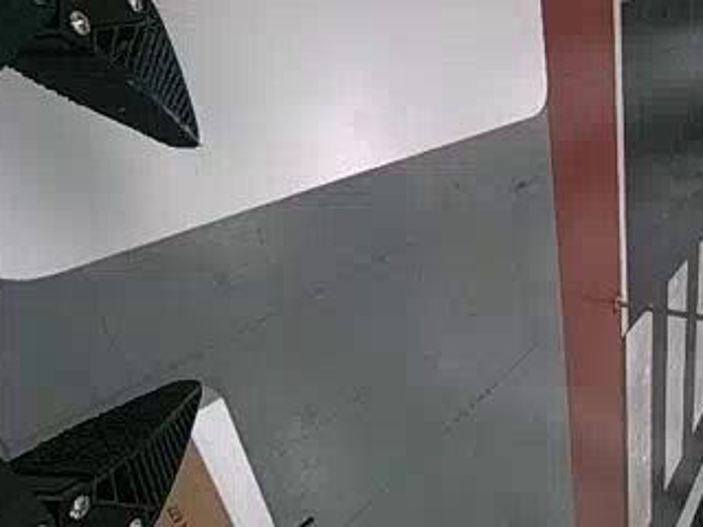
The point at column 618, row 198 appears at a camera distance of 2858 millimetres.
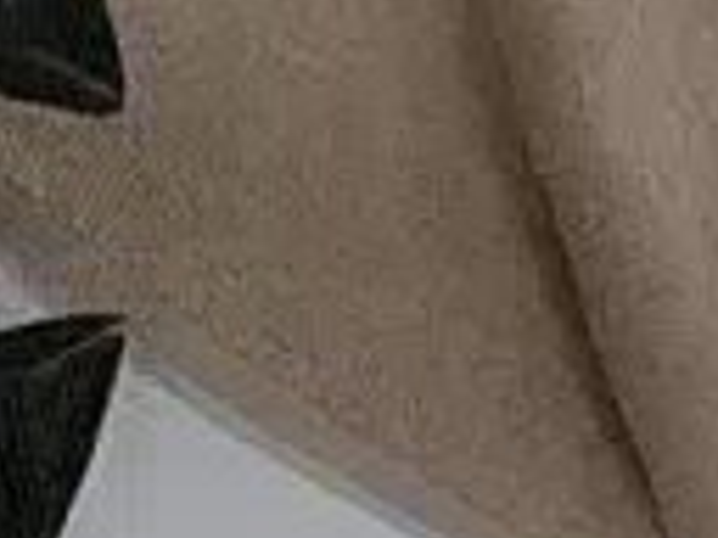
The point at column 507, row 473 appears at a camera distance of 280 millimetres.
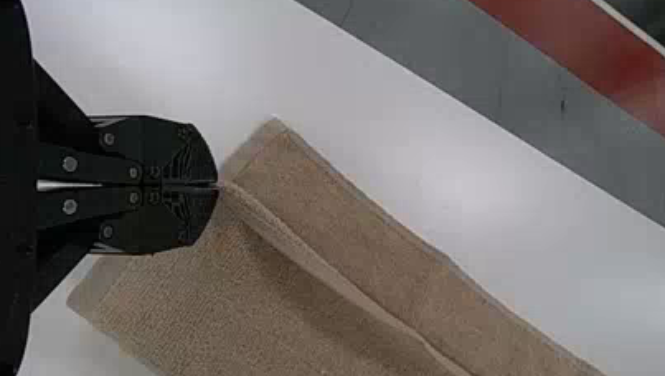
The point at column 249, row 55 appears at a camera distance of 319 millimetres.
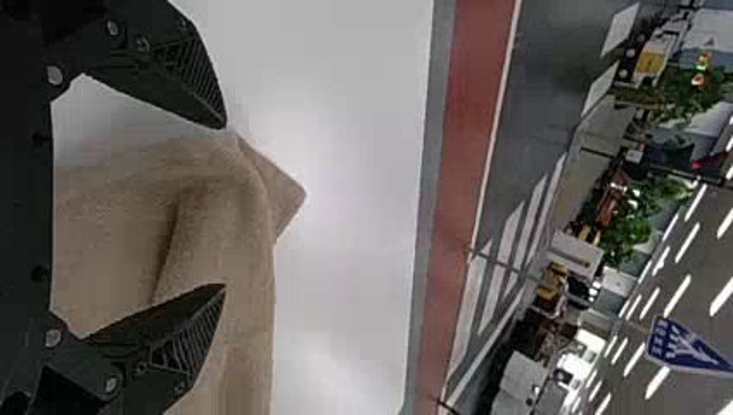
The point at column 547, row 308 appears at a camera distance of 8350 millimetres.
